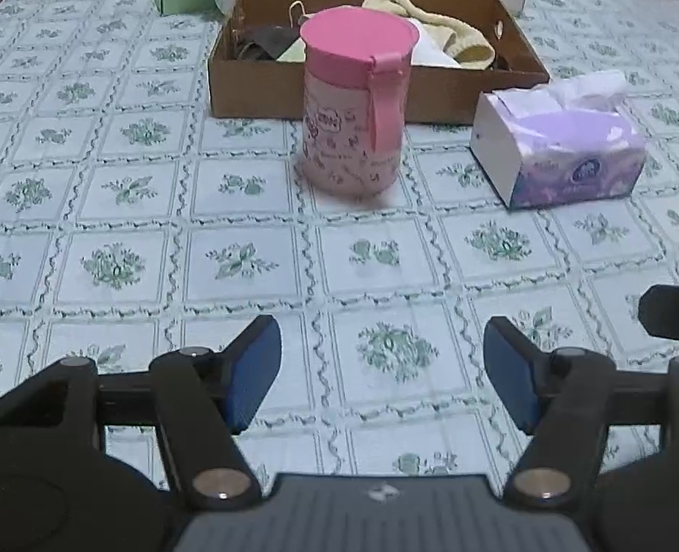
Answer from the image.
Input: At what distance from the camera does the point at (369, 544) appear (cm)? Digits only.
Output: 5.4
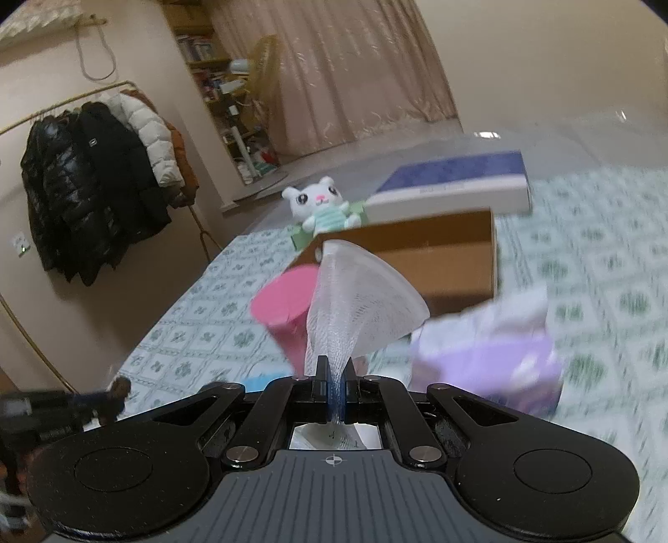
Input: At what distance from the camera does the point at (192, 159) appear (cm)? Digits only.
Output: 163.6
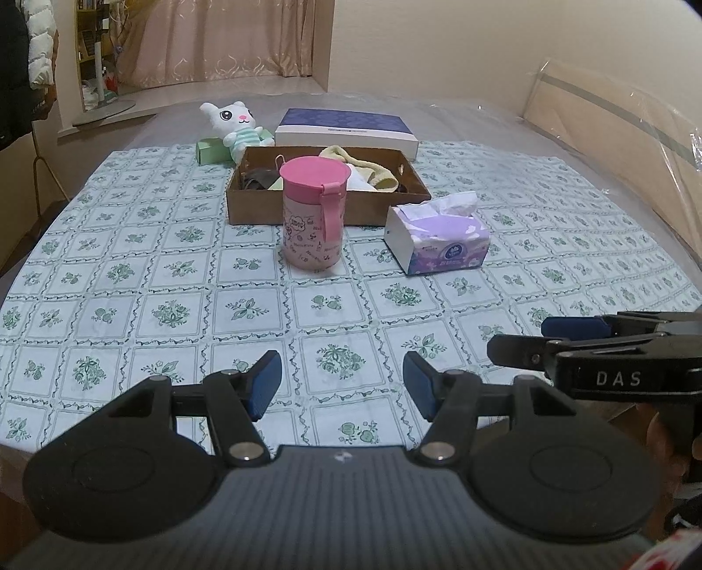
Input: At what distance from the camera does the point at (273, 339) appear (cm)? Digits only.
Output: 36.1
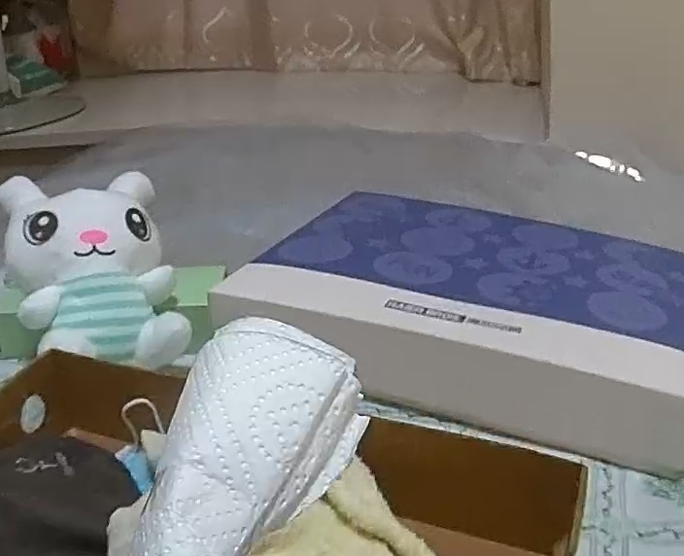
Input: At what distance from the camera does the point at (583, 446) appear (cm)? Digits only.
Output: 43.8
